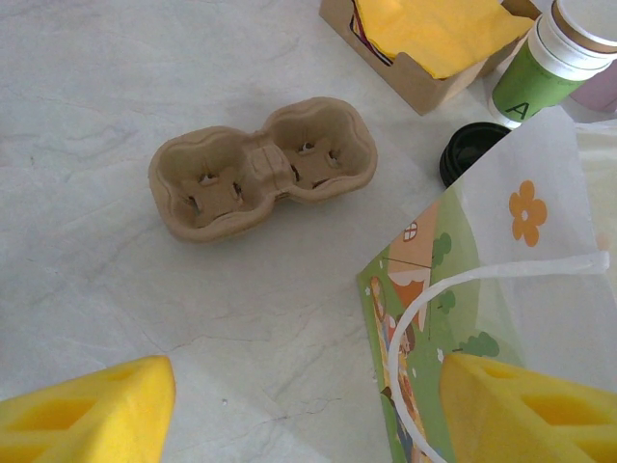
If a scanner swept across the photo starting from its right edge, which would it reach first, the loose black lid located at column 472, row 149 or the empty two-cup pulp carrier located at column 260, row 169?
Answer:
the loose black lid
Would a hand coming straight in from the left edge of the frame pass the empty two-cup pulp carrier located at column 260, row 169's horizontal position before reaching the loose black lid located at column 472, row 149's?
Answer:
yes
